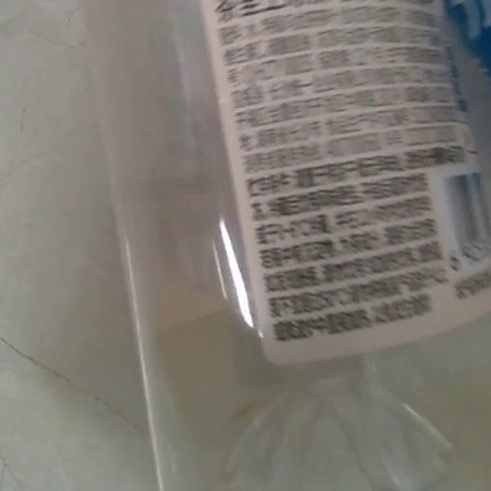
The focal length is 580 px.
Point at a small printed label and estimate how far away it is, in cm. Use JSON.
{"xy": [370, 256], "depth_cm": 7.3}
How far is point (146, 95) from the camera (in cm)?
12.7
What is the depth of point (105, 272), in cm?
12.4
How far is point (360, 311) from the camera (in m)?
0.073
